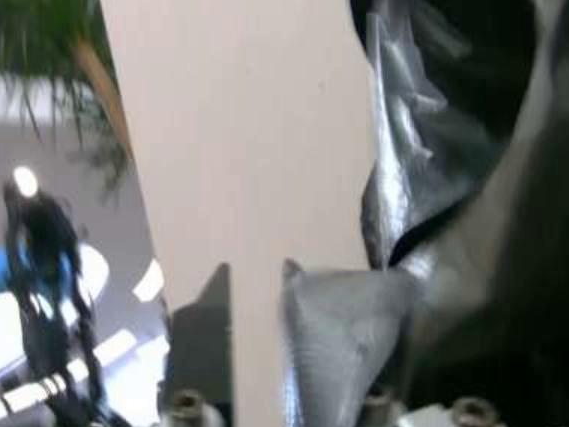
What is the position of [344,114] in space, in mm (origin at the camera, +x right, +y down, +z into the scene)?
(52, -65, 446)

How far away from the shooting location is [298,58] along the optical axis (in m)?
0.489

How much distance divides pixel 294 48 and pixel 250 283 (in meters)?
0.206

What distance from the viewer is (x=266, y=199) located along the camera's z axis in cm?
54.2

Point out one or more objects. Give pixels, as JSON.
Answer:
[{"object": "crumpled film", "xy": [432, 138]}]

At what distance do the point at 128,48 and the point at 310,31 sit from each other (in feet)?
1.580

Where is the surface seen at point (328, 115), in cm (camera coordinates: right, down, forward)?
(3.9, -6.7, 46.1)

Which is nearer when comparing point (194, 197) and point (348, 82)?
point (348, 82)

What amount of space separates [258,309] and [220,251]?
3.57 inches

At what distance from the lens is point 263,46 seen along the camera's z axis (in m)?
0.528

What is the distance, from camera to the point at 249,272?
0.571 metres

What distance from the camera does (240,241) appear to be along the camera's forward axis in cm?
58.2

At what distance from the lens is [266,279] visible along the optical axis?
547mm

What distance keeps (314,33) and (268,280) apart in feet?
0.658

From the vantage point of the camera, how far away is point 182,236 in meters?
0.704

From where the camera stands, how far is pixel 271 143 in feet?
1.741

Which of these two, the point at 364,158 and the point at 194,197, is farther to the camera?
the point at 194,197
